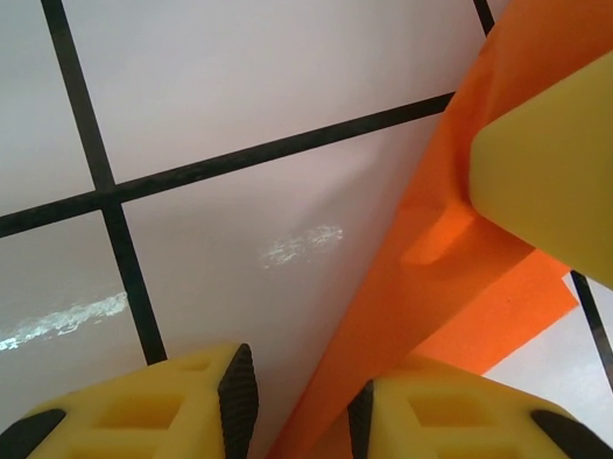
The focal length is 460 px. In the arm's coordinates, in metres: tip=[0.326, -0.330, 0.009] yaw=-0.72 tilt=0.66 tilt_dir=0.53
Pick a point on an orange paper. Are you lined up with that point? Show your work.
Orange paper: at (448, 268)
Where the gripper would land, going straight down: (292, 357)
Gap right in the picture ≈ 0.027 m
Gap up in the picture ≈ 0.018 m
Picture right, in the arm's axes = (cos(yaw), sin(yaw)) = (cos(-0.72), sin(-0.72)) = (0.752, -0.659)
Picture up, in the arm's axes = (-sin(yaw), cos(yaw)) = (0.659, 0.752)
Move = gap right · picture right + gap up · picture up = 0.027 · (0.752, -0.659) + 0.018 · (0.659, 0.752) = (0.032, -0.004) m
Goal = tip + move = (0.326, -0.330) + (0.032, -0.004) = (0.358, -0.334) m
Distance to move = √(0.032² + (-0.004)²) = 0.032 m
Lined up (within 0.02 m)? 0.032 ≥ 0.02, so no
